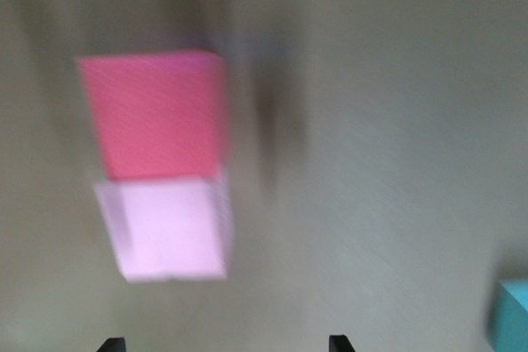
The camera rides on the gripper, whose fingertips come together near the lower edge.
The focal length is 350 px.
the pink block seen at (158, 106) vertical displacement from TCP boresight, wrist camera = up by 4.4 inches
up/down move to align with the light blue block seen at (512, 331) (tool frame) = down by 1.2 inches
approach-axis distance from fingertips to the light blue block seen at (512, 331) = 2.8 inches
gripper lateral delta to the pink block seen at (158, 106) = left by 1.3 inches
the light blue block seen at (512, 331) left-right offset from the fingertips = right by 7.7 inches
